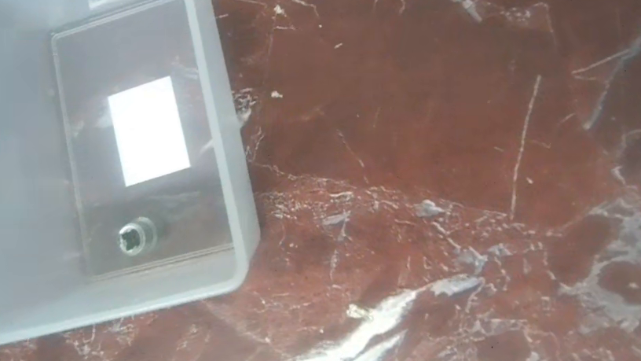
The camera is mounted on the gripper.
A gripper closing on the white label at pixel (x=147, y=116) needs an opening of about 4 cm.
